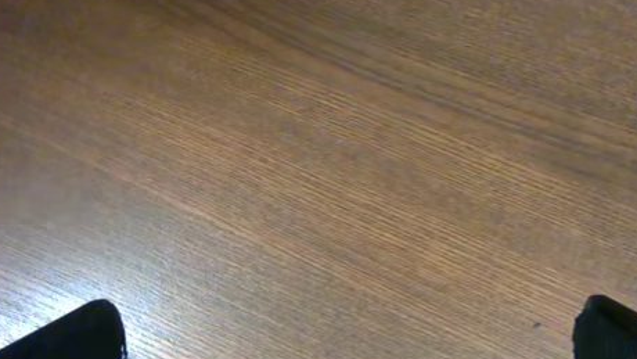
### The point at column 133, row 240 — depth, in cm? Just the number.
27

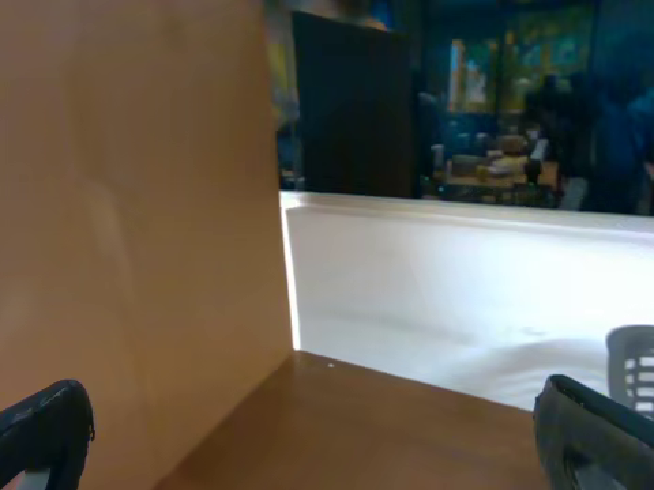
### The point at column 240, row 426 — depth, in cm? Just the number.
85

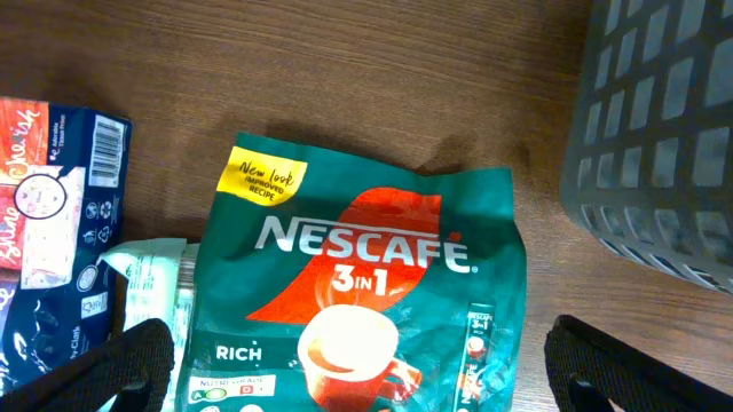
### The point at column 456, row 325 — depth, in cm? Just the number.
21

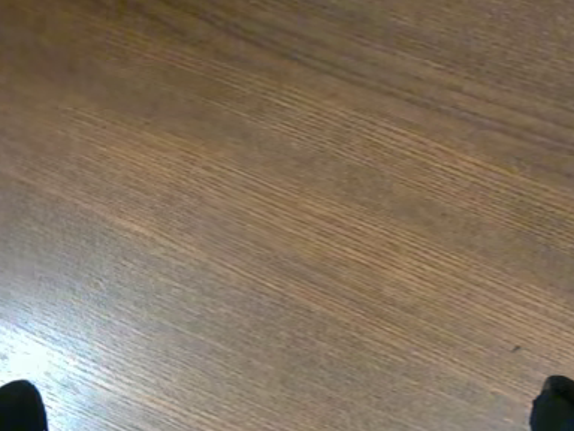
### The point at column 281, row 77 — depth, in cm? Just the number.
24

